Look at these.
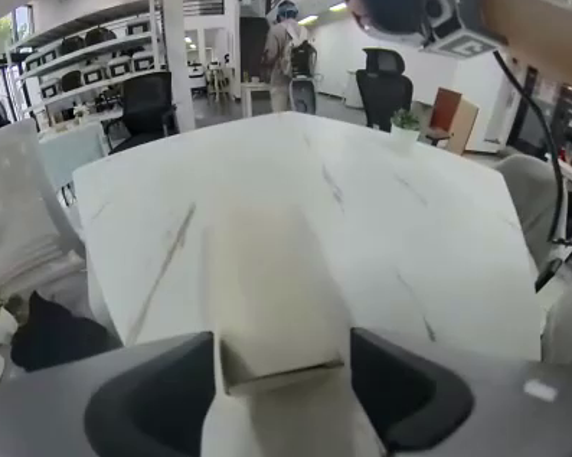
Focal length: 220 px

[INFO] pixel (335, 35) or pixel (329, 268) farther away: pixel (335, 35)
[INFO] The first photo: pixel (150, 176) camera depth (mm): 302
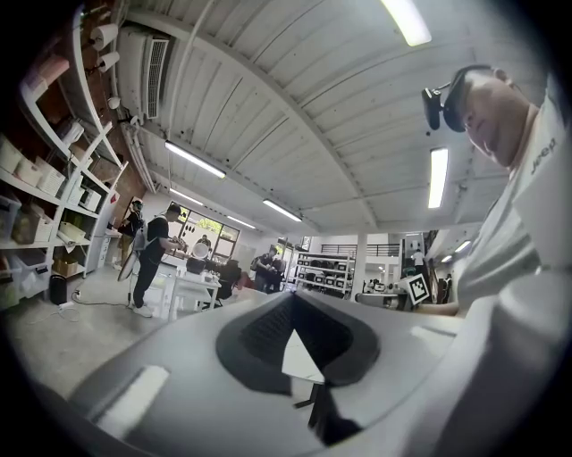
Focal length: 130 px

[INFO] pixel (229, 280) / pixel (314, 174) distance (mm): 2669
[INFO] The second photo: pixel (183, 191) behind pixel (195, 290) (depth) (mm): 2192
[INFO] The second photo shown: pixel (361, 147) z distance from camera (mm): 1552
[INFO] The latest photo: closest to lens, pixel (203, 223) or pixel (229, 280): pixel (229, 280)
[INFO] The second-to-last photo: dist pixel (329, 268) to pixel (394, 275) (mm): 57
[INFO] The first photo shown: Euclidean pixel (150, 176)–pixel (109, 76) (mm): 2899
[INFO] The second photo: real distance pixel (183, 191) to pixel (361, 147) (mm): 5104
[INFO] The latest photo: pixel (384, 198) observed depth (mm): 2385
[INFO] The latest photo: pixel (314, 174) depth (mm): 2343
